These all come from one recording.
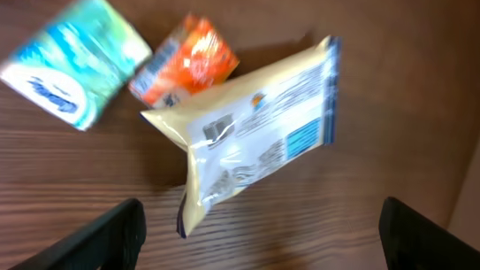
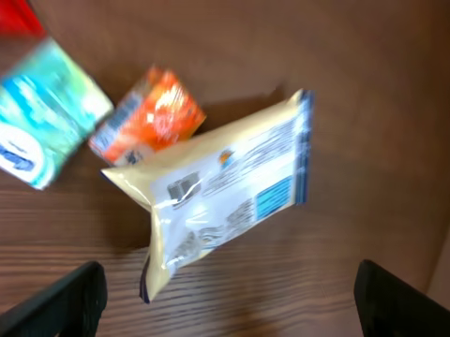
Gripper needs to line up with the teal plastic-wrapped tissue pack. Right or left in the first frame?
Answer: Left
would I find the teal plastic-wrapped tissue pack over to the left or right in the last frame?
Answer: Left
